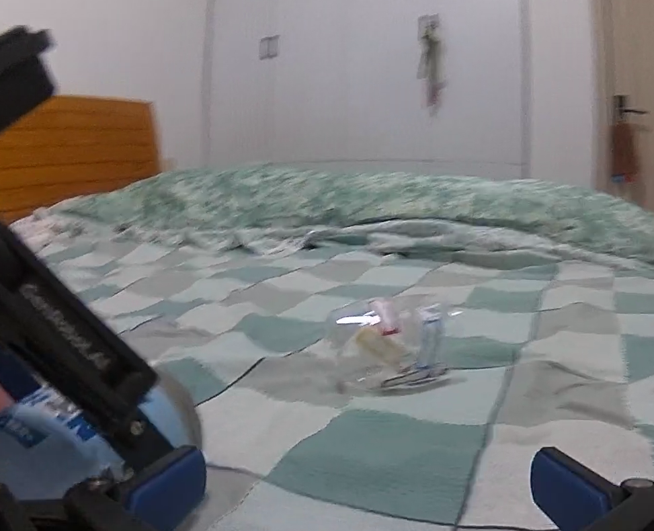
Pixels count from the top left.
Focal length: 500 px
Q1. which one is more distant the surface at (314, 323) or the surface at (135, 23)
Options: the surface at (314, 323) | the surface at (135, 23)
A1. the surface at (135, 23)

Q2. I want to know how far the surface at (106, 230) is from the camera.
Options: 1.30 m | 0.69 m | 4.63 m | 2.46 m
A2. 1.30 m

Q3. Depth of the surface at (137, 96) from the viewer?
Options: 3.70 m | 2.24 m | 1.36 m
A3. 2.24 m

